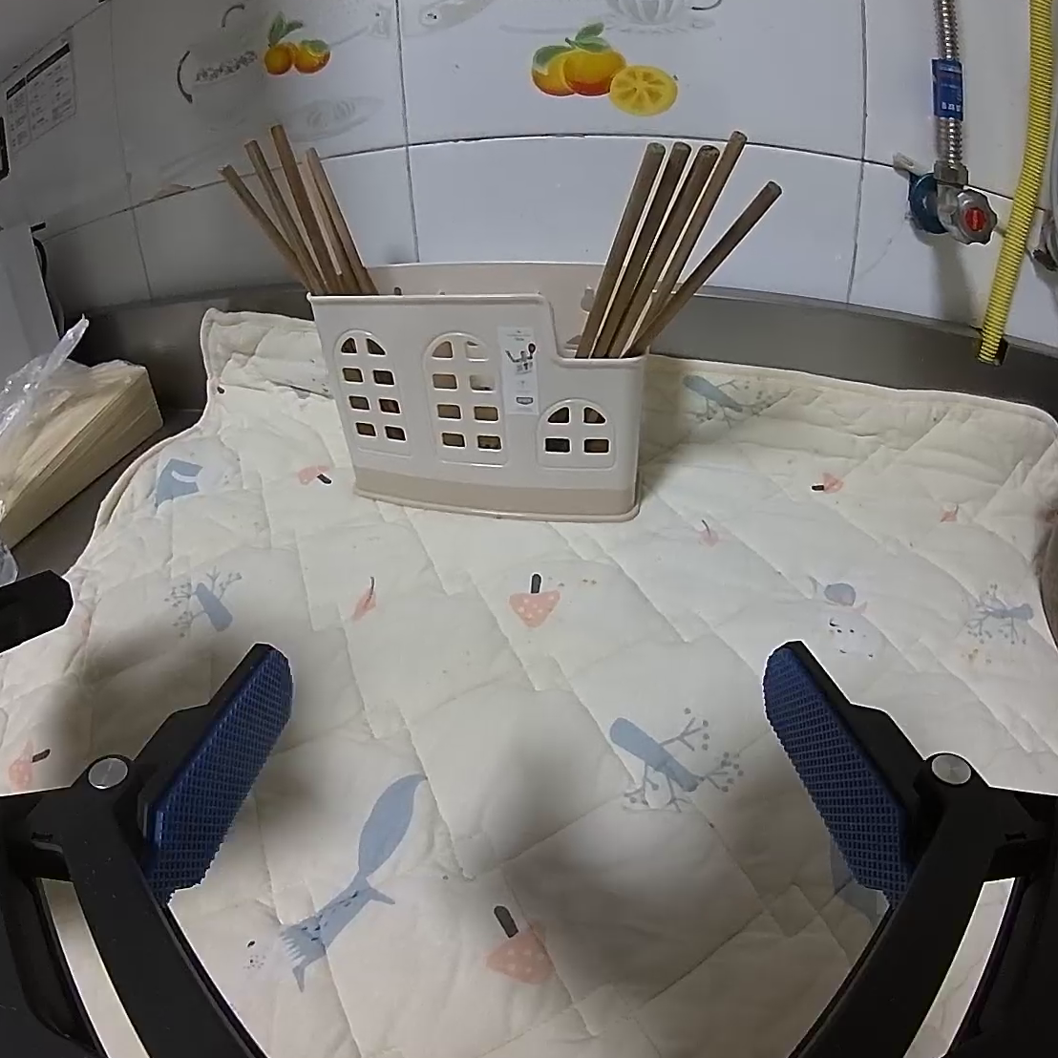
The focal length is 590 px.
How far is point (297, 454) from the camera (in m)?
0.43
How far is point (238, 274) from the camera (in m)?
0.49
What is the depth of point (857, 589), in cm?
29.3
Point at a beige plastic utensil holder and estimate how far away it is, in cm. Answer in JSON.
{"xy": [464, 397], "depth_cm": 32.8}
